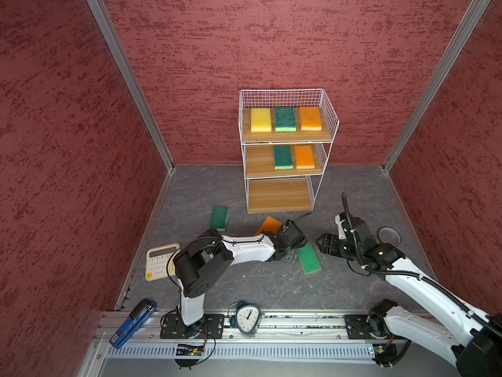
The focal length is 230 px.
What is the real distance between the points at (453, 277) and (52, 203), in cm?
128.9
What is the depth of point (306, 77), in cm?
89.1
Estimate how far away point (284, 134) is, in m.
0.757
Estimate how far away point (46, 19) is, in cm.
57.5
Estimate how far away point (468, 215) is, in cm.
76.3
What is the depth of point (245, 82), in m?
0.909
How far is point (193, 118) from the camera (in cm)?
104.7
